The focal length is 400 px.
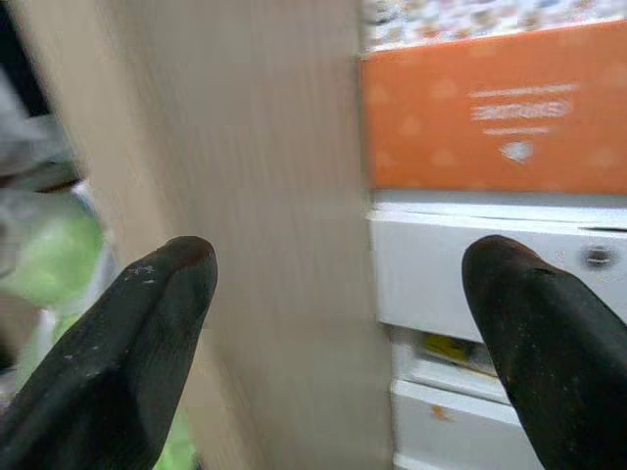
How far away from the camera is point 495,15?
0.354 meters

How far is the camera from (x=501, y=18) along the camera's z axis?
1.158 ft

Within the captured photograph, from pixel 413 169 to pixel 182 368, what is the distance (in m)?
0.391

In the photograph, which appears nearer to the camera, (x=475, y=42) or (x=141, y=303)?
(x=141, y=303)

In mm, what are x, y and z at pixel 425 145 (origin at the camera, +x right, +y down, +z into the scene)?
(113, -92, 415)

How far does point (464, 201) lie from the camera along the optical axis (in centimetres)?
42.6

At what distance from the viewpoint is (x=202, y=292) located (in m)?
0.091

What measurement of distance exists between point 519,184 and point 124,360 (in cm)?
41.0

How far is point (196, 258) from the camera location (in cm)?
8.8

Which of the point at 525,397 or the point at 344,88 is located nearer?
the point at 525,397

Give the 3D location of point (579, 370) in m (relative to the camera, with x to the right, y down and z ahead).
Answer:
(0.040, 0.021, 0.061)

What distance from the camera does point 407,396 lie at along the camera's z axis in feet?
1.988

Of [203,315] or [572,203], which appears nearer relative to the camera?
[203,315]

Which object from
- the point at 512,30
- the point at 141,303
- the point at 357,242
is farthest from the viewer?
the point at 357,242

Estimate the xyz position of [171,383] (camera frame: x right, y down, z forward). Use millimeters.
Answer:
(-27, 28, 74)

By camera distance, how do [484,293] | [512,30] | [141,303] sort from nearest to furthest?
1. [141,303]
2. [484,293]
3. [512,30]

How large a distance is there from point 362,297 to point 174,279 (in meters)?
0.416

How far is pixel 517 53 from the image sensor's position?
1.126 feet

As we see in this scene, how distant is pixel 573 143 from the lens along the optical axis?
35.5cm

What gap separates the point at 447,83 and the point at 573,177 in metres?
0.145

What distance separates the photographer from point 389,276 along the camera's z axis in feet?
1.638

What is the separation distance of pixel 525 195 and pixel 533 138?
0.188 ft
